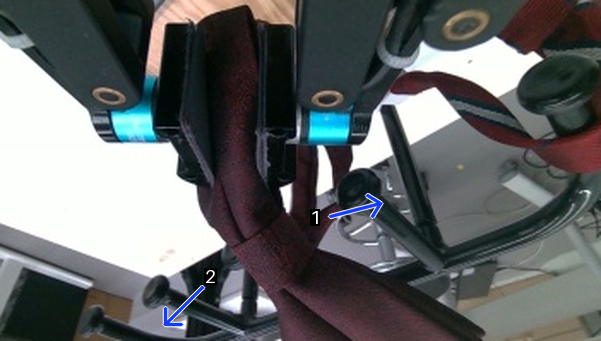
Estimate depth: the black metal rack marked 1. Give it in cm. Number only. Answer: 9.9
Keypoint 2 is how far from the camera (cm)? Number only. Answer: 240.4
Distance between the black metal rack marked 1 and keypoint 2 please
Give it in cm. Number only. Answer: 268.4
